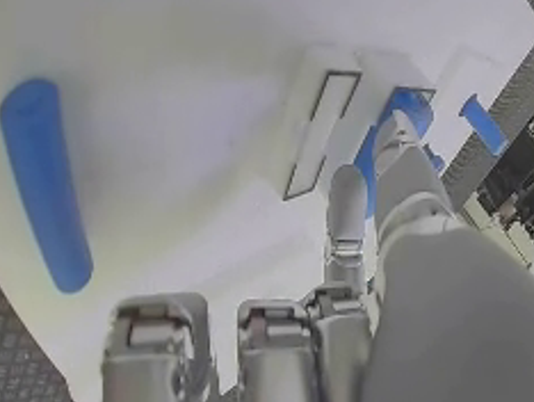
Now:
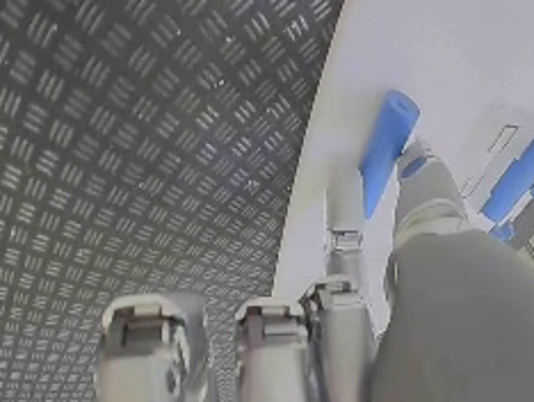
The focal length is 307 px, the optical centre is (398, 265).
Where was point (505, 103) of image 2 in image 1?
[342, 39]
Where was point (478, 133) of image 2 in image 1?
[299, 93]
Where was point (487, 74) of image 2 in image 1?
out of view
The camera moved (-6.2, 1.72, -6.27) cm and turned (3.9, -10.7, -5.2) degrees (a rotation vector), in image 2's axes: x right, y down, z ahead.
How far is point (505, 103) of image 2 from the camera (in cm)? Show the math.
In image 1: (342, 39)
Lens distortion: too large to triangulate
Depth ≈ 17.5 cm
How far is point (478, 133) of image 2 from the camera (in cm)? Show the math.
In image 1: (299, 93)
Lens distortion: too large to triangulate
Depth ≈ 17.9 cm
